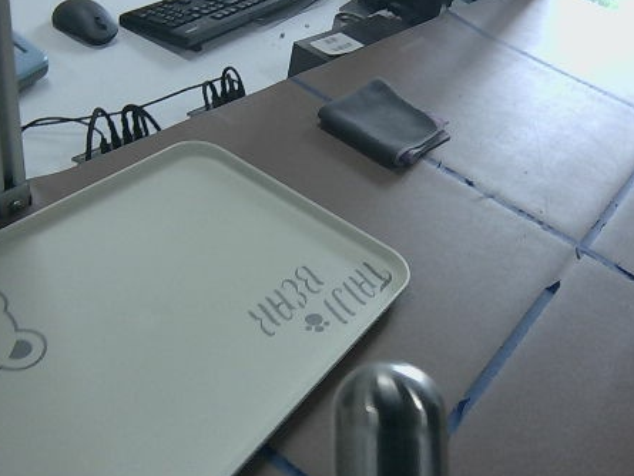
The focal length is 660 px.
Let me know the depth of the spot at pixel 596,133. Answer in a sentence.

The camera's distance to the spot at pixel 596,133 comes out to 87.0cm.

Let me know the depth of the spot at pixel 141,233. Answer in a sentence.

The camera's distance to the spot at pixel 141,233 comes out to 55.7cm.

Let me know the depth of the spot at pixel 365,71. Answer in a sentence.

The camera's distance to the spot at pixel 365,71 comes out to 87.7cm.

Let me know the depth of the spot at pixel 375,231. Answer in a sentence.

The camera's distance to the spot at pixel 375,231 comes out to 62.4cm.

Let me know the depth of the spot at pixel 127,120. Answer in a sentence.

The camera's distance to the spot at pixel 127,120 comes out to 73.9cm.

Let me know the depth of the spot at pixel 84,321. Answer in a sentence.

The camera's distance to the spot at pixel 84,321 comes out to 47.7cm.

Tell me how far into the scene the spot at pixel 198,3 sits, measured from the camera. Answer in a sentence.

The z-distance from the camera to the spot at pixel 198,3 is 112.4cm.

